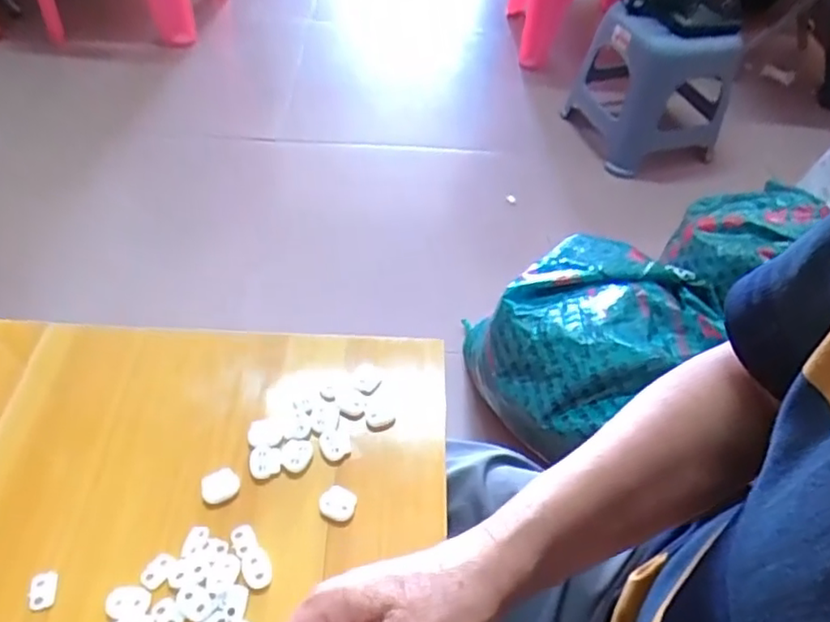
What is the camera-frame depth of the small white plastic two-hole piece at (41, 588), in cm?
35.9
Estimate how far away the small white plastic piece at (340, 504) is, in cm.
40.5
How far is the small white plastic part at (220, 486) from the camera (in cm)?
40.4
